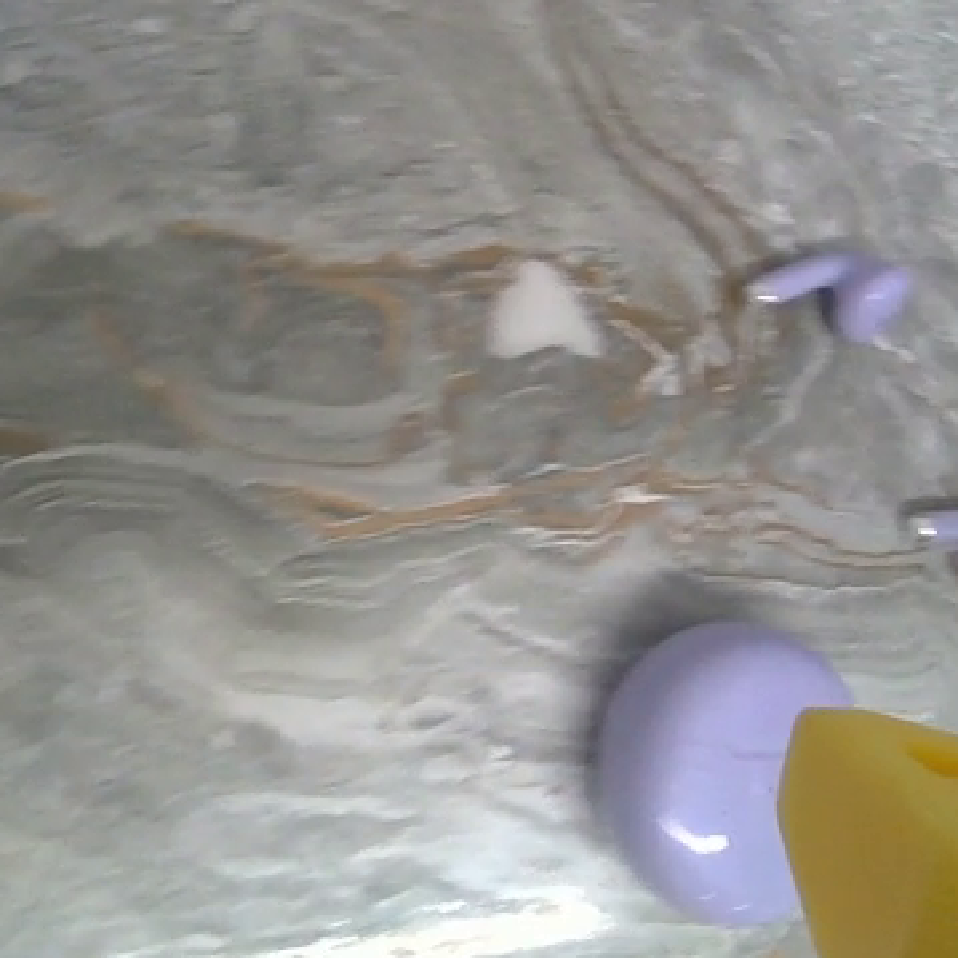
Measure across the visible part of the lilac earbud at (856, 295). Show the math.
Physical span: about 2.4 cm
Opposite edges: (783, 264), (899, 313)
Apparent span = sqrt((899 - 783)^2 + (313 - 264)^2) = 126 px
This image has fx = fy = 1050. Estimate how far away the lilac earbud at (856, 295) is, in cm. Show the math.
Distance from the camera = focal length * physical span / apparent span = 1050 * 2.4 / 126 = 20.0 cm
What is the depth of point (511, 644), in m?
0.18
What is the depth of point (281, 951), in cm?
16.3
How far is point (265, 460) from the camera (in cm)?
16.8
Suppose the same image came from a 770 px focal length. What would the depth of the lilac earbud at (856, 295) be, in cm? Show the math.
Distance from the camera = focal length * physical span / apparent span = 770 * 2.4 / 126 = 14.7 cm
